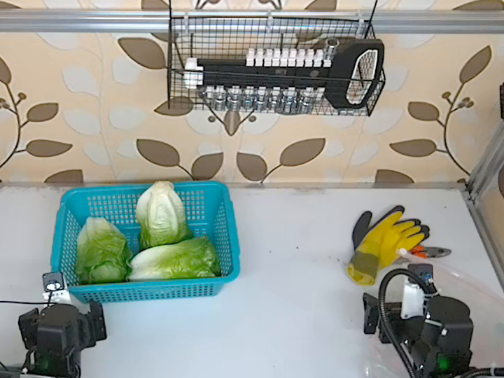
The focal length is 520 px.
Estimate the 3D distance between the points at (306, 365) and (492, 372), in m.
0.343
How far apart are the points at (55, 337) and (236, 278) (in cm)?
36.1
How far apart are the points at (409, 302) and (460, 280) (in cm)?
26.5
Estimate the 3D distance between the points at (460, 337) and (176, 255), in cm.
49.3
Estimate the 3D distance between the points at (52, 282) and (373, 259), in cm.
64.0
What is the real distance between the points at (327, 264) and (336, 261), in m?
0.021
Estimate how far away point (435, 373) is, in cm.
73.8
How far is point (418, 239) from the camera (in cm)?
108.6
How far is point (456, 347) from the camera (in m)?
0.722
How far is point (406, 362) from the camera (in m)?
0.729
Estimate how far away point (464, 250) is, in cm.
109.5
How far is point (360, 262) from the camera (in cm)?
106.1
